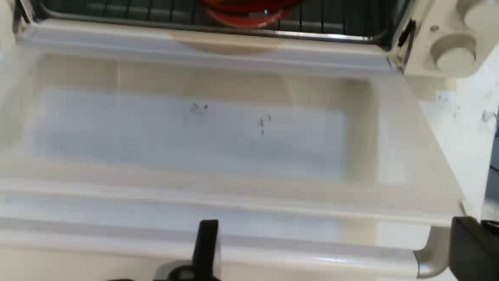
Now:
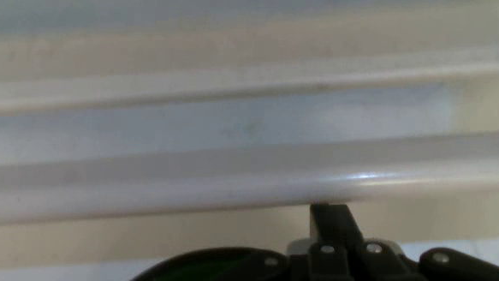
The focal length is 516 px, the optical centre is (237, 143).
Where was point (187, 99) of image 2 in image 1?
[181, 204]
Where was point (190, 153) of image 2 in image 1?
[176, 231]
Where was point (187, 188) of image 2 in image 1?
[172, 247]
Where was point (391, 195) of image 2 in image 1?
[269, 265]
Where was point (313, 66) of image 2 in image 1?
[237, 198]
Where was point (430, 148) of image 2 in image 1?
[291, 245]
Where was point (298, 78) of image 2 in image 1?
[230, 202]
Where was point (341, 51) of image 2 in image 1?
[251, 193]
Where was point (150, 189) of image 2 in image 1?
[153, 245]
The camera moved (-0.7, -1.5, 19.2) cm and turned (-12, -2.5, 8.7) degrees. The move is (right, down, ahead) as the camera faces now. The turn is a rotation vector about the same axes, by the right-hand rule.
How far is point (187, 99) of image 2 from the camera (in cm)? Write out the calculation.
In image 1: (181, 204)
Lens distortion: small
With the camera's turn undone = (181, 204) rotated by (12, 2.5, -8.7) degrees = (205, 102)
Disparity in x = 205 - 187 = 18 px
Pixels from centre = 205 - 237 = -32 px
Depth = (focal length · move right - pixels from centre · move ahead) / disparity = (516 · (-0.7) - (-32) · 19.2) / 18 = (-361.2 - (-614.4)) / 18 = 253.2 / 18 = 14.1 cm
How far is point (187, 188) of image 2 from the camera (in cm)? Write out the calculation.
In image 1: (172, 247)
Lens distortion: small
With the camera's turn undone = (172, 247) rotated by (12, 2.5, -8.7) degrees = (204, 144)
Disparity in y = 144 - 188 = -44 px
Pixels from centre = 144 - 143 = 1 px
Depth = (focal length · move down - pixels from centre · move ahead) / disparity = (516 · (-1.5) - 1 · 19.2) / (-44) = (-774 - 19.2) / (-44) = -793.2 / (-44) = 18.0 cm
